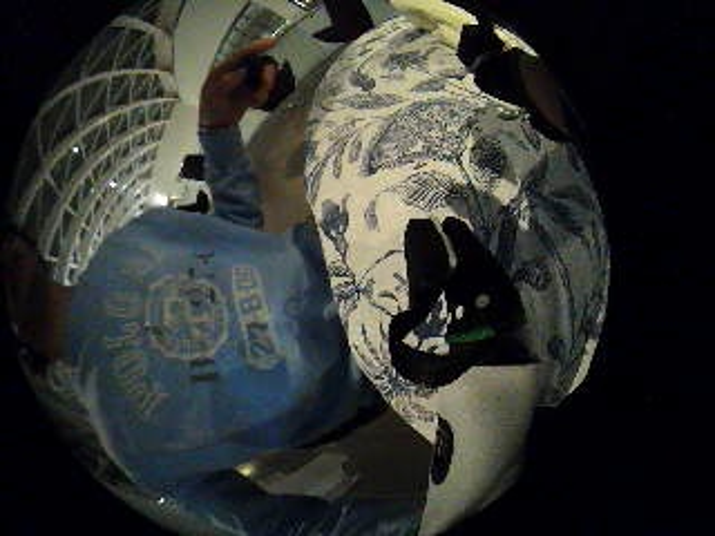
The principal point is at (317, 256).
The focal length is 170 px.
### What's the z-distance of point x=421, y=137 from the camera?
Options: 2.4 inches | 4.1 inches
4.1 inches

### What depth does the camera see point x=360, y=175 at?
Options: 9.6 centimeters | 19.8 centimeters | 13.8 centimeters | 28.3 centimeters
13.8 centimeters

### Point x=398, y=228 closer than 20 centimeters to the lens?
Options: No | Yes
Yes

